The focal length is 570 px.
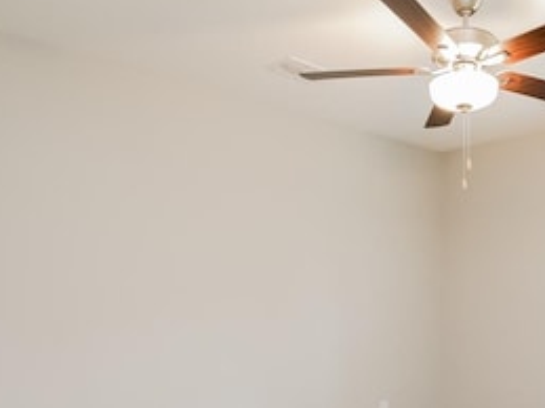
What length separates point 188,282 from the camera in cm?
360

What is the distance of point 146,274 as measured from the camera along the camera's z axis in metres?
3.46

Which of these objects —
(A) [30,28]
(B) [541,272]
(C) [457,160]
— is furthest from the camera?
(C) [457,160]

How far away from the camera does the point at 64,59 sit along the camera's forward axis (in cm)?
342

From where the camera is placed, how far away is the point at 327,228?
13.8 feet

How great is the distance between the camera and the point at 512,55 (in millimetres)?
2138

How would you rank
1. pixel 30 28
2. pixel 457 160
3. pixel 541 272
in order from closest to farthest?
1. pixel 30 28
2. pixel 541 272
3. pixel 457 160

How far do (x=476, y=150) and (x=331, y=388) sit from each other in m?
2.29

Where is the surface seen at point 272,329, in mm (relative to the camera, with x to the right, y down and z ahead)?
(21, 837, 3867)

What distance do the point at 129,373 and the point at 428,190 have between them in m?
2.80

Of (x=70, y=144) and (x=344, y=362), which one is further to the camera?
(x=344, y=362)

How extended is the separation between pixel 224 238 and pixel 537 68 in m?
2.10

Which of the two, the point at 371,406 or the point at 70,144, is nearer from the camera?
the point at 70,144

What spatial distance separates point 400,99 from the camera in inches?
146

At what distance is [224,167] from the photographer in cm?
382

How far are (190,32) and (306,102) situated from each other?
3.44ft

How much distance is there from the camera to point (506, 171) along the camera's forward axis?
173 inches

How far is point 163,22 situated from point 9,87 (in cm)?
83

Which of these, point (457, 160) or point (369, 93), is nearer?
point (369, 93)

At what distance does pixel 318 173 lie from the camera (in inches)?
166

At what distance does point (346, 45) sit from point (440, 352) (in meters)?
2.93

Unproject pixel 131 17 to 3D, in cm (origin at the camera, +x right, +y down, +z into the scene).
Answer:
(-56, -79, 297)

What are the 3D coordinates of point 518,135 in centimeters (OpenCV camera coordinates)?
(193, -55, 432)
